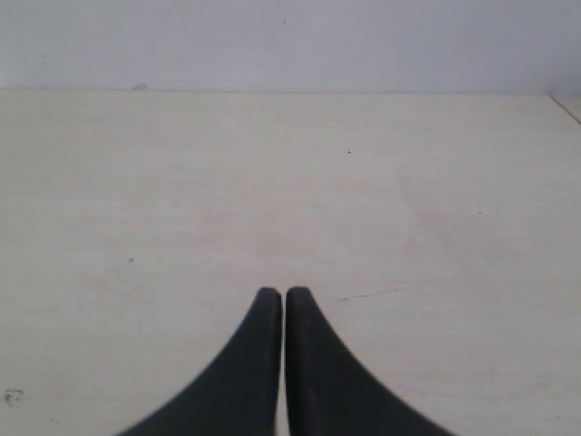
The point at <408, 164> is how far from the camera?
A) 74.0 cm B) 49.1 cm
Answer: B) 49.1 cm
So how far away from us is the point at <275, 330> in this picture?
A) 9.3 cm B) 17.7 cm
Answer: A) 9.3 cm
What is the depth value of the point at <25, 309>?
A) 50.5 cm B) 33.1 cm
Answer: B) 33.1 cm
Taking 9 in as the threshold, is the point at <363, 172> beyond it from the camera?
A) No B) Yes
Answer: B) Yes
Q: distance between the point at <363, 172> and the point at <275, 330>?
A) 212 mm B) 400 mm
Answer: B) 400 mm
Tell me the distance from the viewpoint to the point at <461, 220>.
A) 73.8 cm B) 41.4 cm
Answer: B) 41.4 cm
